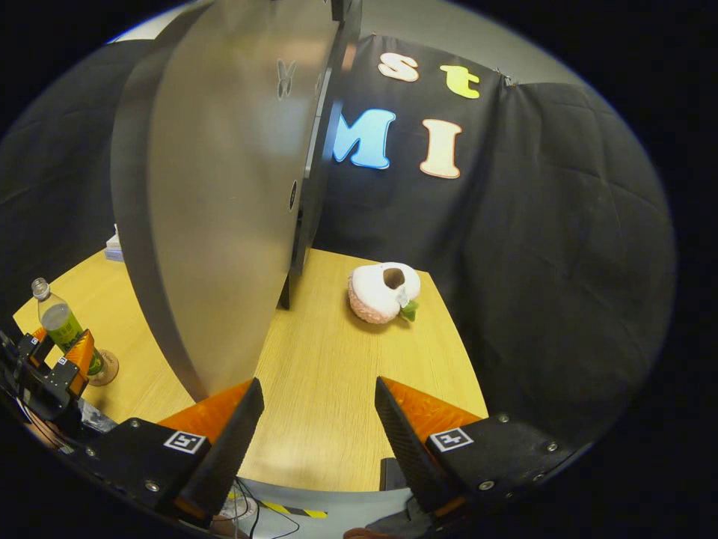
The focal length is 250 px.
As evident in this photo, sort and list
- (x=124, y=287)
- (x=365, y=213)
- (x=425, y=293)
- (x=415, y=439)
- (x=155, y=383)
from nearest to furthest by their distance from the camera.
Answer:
(x=415, y=439), (x=155, y=383), (x=124, y=287), (x=425, y=293), (x=365, y=213)

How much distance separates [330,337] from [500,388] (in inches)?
25.79

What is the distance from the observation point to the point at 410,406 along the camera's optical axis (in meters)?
0.11

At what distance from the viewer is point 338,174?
762 millimetres

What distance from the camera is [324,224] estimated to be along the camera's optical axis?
32.61 inches

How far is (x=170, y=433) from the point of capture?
0.162ft

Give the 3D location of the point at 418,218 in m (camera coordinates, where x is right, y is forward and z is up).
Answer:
(0.229, 0.869, 0.214)

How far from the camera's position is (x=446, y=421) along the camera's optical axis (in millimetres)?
87

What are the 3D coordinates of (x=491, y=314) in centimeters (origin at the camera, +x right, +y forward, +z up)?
(48.0, 75.0, -17.2)

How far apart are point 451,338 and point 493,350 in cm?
33.9

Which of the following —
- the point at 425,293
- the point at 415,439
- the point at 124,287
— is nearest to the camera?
the point at 415,439

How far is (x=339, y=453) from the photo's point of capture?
0.23m

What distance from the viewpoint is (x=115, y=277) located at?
362 mm

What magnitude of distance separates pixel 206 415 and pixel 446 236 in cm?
96.7

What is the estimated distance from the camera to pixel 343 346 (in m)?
0.43

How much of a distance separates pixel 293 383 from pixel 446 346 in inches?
13.61

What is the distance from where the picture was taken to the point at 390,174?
0.79 meters

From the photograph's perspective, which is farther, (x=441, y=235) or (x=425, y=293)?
(x=441, y=235)

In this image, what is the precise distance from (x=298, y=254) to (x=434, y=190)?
647 mm

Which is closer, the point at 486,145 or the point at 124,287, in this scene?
the point at 124,287

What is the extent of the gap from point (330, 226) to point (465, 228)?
0.55 meters

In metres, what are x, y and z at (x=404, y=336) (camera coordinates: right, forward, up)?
(0.102, 0.494, -0.162)

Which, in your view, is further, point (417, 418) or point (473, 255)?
point (473, 255)
